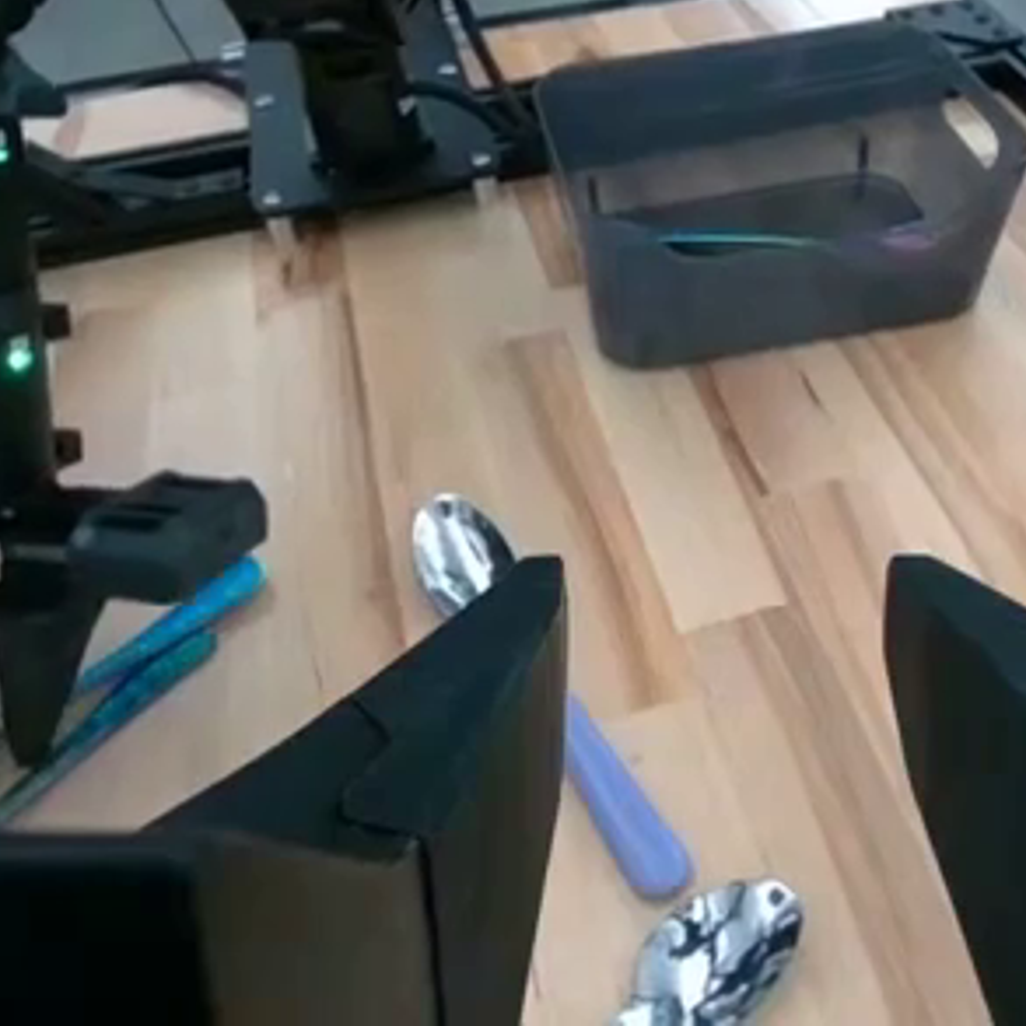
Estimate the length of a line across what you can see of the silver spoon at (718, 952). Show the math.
Physical span ≈ 4.1 cm
Endpoints: (642, 952), (793, 952)
Span in the image = 793 - 642 = 151 px
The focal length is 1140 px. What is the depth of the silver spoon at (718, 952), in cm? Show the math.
Distance = focal length * physical span / span in the image = 1140 * 4.1 / 151 = 31.0 cm
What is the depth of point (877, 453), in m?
0.46
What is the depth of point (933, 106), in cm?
55.8
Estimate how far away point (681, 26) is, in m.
0.74
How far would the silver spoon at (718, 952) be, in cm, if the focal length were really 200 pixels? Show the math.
Distance = focal length * physical span / span in the image = 200 * 4.1 / 151 = 5.4 cm
